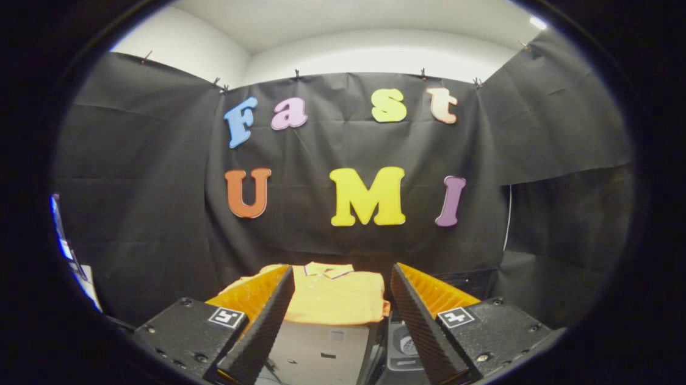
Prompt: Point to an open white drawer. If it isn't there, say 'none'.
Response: none

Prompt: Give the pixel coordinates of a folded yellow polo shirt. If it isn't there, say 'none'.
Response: (334, 295)

